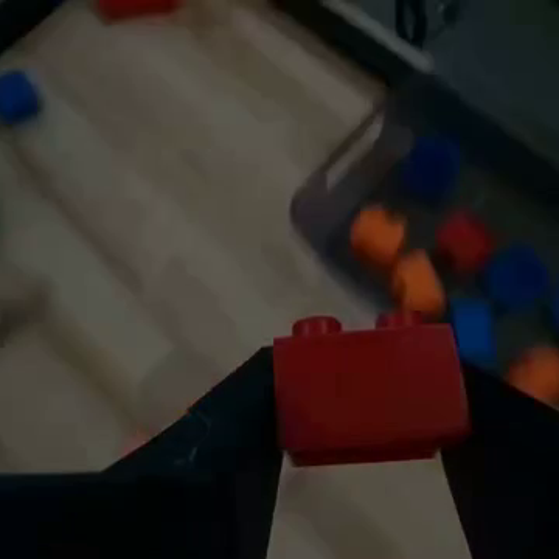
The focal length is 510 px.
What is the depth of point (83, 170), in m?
0.40
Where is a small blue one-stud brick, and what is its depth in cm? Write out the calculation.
Location: (16, 103)
Opposite edges: (3, 75), (21, 121)
Size in the image = √((21 - 3)² + (121 - 75)²) = 49 px
True size ≈ 3.9 cm
Depth = focal length × true size / size in the image = 510 × 3.9 / 49 = 40.6 cm
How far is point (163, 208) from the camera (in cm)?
38.7
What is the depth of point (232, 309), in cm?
36.0
